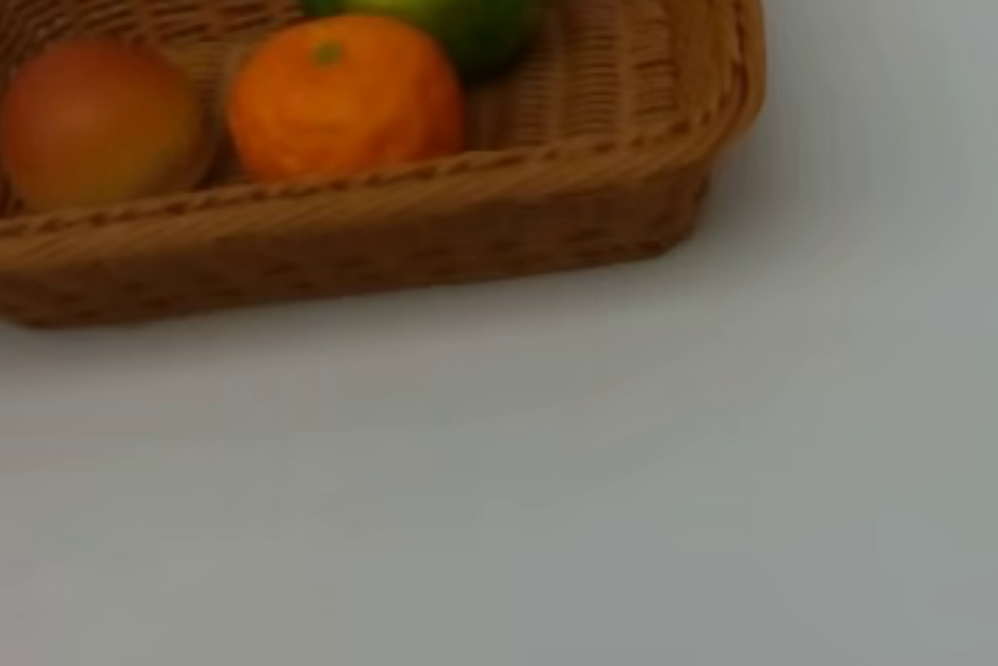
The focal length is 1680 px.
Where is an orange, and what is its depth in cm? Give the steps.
Location: (348, 93)
Edge pixels: (228, 114), (456, 76)
Apparent span = √((456 − 228)² + (114 − 76)²) = 231 px
True span ≈ 7.3 cm
Distance = focal length × true span / apparent span = 1680 × 7.3 / 231 = 53.1 cm
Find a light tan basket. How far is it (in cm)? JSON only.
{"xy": [596, 85], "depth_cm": 59.9}
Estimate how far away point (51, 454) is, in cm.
52.6
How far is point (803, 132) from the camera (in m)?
0.58
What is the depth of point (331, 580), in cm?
47.9
